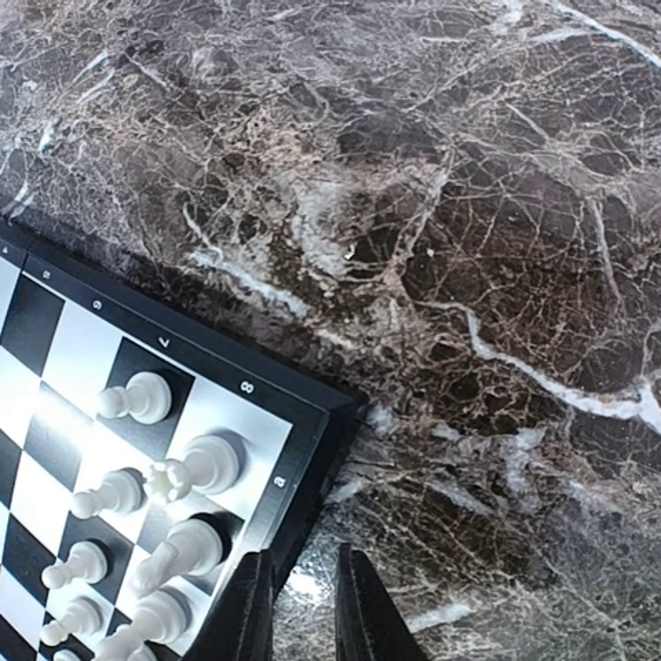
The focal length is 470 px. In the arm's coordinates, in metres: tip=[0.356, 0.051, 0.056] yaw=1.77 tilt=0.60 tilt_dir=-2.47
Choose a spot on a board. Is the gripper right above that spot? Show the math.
Board: at (7, 333)
Going straight down, the gripper lands at: (349, 513)
Gap right in the image ≈ -0.136 m
Gap up in the image ≈ 0.057 m
Image right, in the arm's axes = (cos(yaw), sin(yaw)) = (cos(1.77), sin(1.77)) = (-0.198, 0.980)
Image up, in the arm's axes = (-sin(yaw), cos(yaw)) = (-0.980, -0.198)
Move = gap right * image right + gap up * image up = -0.136 * (-0.198, 0.980) + 0.057 * (-0.980, -0.198) = (-0.029, -0.145) m
Goal = tip + move = (0.356, 0.051) + (-0.029, -0.145) = (0.327, -0.094) m
Length of the move = sqrt((-0.029)^2 + (-0.145)^2) = 0.148 m
Lined up (within 0.02 m)? 0.148 >= 0.02, so no
